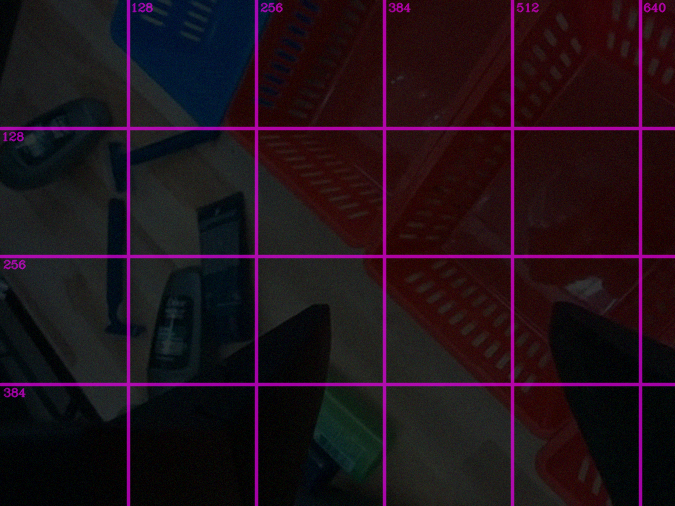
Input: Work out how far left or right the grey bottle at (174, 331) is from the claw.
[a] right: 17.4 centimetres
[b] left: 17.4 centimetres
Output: [b] left: 17.4 centimetres
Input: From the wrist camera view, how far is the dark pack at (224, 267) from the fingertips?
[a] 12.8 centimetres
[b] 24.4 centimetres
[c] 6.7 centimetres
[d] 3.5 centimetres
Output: [b] 24.4 centimetres
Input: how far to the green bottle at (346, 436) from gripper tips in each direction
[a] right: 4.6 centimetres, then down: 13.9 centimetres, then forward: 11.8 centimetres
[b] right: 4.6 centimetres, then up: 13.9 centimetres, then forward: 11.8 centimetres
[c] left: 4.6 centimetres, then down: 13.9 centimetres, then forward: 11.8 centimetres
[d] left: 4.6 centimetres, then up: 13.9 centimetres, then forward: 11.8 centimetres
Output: [c] left: 4.6 centimetres, then down: 13.9 centimetres, then forward: 11.8 centimetres
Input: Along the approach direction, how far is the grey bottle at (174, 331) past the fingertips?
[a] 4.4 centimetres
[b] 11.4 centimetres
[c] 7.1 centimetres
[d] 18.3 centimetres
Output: [d] 18.3 centimetres
